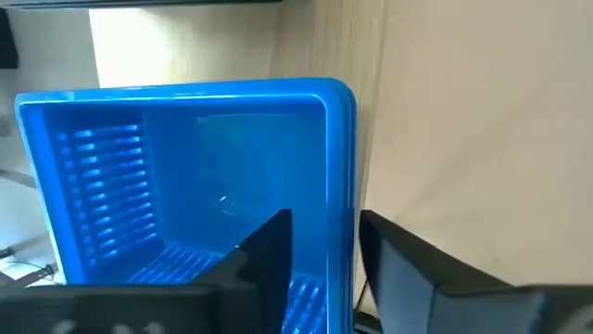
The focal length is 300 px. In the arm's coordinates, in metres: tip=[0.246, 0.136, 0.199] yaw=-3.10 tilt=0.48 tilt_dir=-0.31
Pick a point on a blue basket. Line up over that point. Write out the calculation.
Blue basket: at (140, 176)
Where the gripper would land: (403, 152)
Error right in the image ~ -0.157 m
Error up in the image ~ -0.004 m
Image right, in the arm's axes = (cos(yaw), sin(yaw)) = (cos(-3.10), sin(-3.10)) = (-0.999, -0.042)
Image up, in the arm's axes = (-sin(yaw), cos(yaw)) = (0.042, -0.999)
Move = error right * image right + error up * image up = -0.157 * (-0.999, -0.042) + (-0.004) * (0.042, -0.999) = (0.157, 0.011) m
New position = tip + move = (0.246, 0.136) + (0.157, 0.011) = (0.403, 0.147) m
Length of the move = sqrt(0.157**2 + 0.011**2) = 0.157 m
Lined up to begin with (within 0.02 m)? 0.157 >= 0.02, so no
